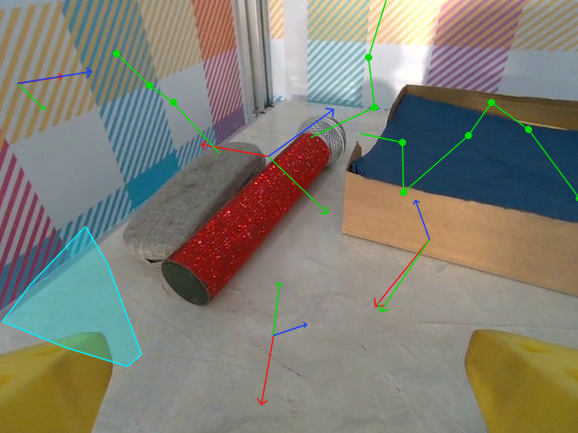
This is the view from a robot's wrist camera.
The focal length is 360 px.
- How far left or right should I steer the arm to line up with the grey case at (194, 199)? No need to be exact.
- 3 inches left.
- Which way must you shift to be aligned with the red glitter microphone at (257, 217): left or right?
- Left.
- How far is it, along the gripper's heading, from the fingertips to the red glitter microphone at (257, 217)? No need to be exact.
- Approximately 6 inches.
